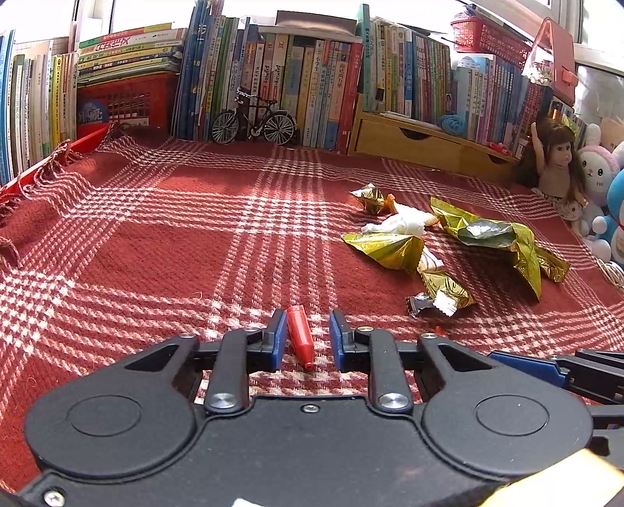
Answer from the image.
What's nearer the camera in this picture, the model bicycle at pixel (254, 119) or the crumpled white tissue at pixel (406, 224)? crumpled white tissue
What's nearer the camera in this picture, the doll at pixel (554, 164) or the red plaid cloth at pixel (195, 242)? red plaid cloth
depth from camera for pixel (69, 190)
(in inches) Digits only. 9.8
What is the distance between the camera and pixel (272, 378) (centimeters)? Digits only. 14.6
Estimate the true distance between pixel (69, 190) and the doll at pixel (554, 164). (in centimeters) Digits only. 89.0
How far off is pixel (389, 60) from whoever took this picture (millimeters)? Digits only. 518
